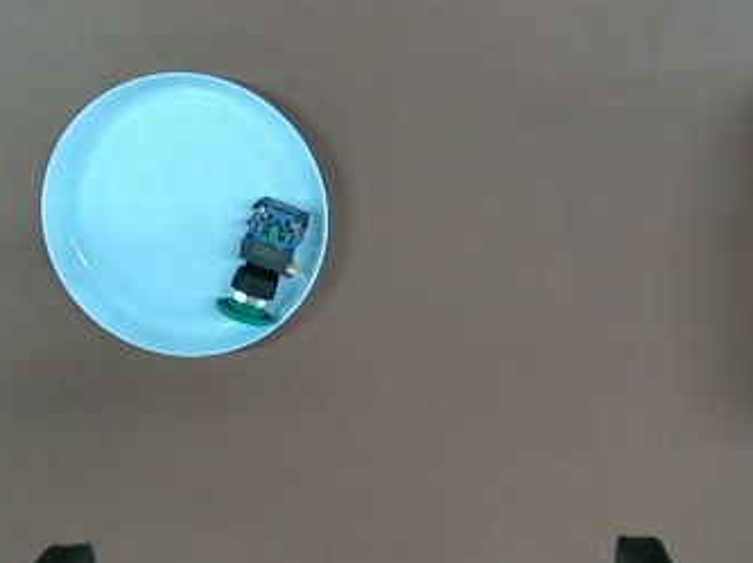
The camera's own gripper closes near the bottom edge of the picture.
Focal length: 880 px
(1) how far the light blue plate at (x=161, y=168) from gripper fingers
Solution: 17.5 in
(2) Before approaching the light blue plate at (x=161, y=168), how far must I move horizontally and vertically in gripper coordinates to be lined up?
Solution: 6.1 in left; 2.5 in up
